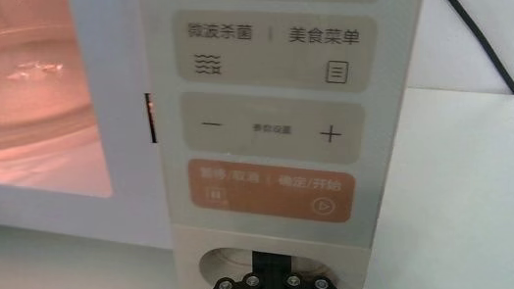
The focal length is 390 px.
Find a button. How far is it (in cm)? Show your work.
Location: (232, 124)
Edge pixels: (184, 121), (361, 134)
Apparent size = √((361 − 184)² + (134 − 121)²) = 177 px
True size ≈ 5.7 cm
Depth = focal length × true size / apparent size = 390 × 5.7 / 177 = 12.6 cm
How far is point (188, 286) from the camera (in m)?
0.177
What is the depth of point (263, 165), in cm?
13.1
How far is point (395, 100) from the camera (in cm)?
11.1
